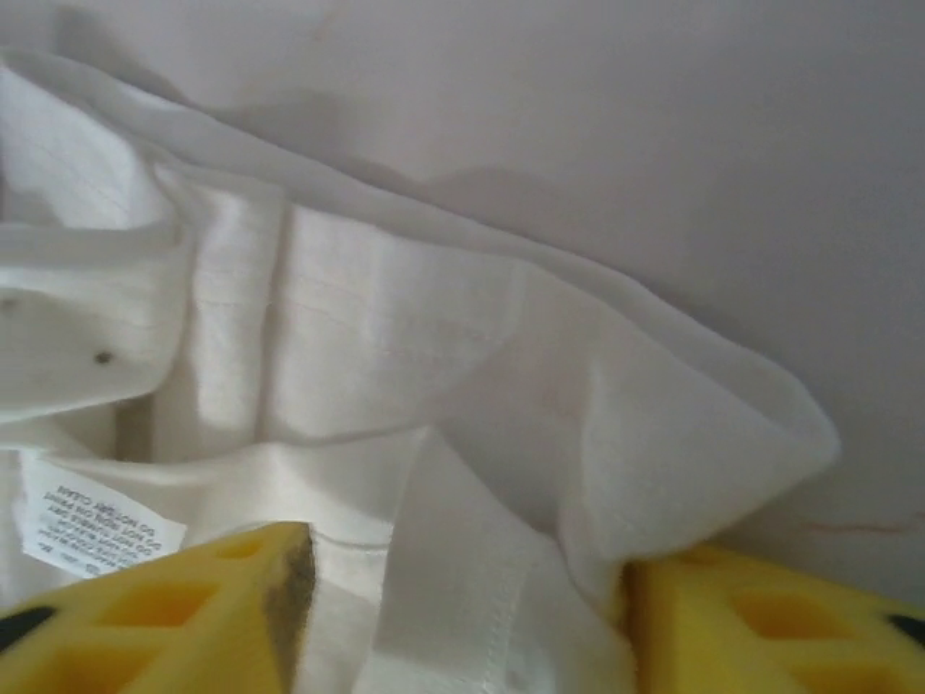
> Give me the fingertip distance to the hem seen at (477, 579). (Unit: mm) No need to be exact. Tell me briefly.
14 mm, roughly.
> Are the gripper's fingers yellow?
Yes, the gripper's fingers are yellow.
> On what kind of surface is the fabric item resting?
A plain, pale, smooth surface
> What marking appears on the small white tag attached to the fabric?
Printed dark lettering
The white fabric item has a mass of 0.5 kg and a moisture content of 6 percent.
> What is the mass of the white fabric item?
The mass of the white fabric item is 0.5 kg.
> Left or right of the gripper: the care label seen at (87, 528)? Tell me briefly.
Easy: left.
